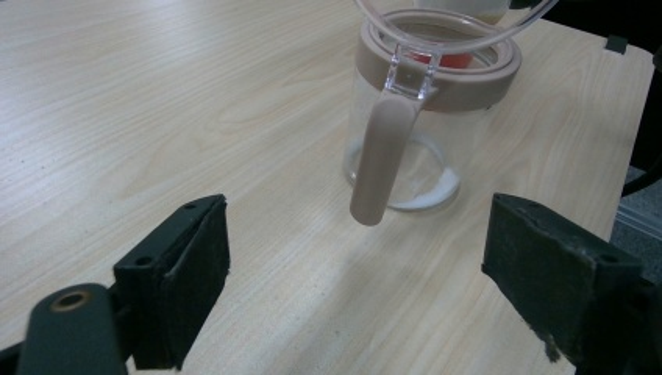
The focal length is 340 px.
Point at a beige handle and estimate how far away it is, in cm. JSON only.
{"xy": [395, 110], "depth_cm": 13.3}
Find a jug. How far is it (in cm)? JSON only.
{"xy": [394, 167], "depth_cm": 14.6}
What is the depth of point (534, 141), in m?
0.269
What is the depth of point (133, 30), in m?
0.346
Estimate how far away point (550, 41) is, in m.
0.405
